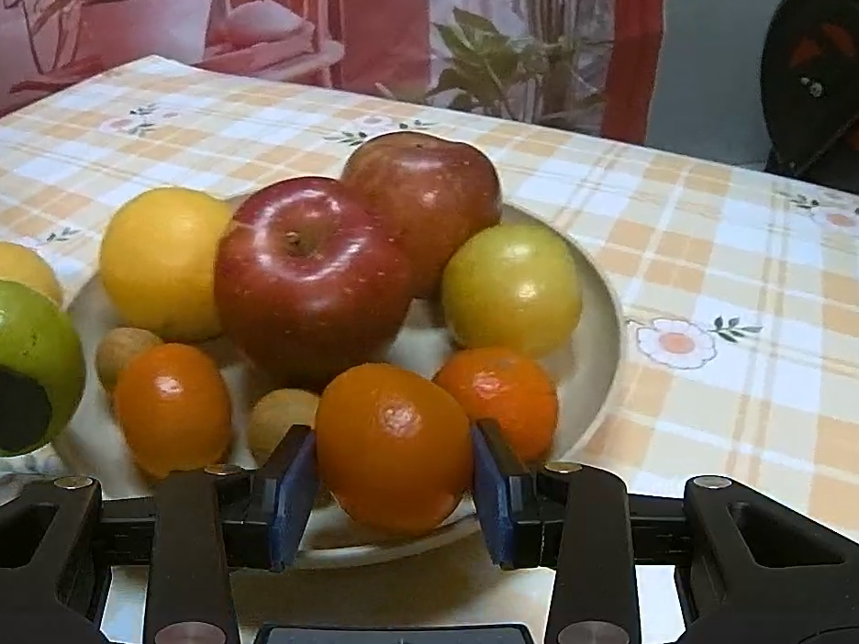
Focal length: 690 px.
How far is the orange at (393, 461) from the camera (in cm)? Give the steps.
Physical size ≈ 3.5 cm
Endpoints: (393, 366), (393, 534)
Size in the image = 534 − 366 = 168 px
Distance from the camera = focal length × physical size ÷ size in the image = 690 × 3.5 ÷ 168 = 14.4 cm
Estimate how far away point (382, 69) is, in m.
0.804
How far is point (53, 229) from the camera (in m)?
0.342
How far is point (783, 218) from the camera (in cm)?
31.9
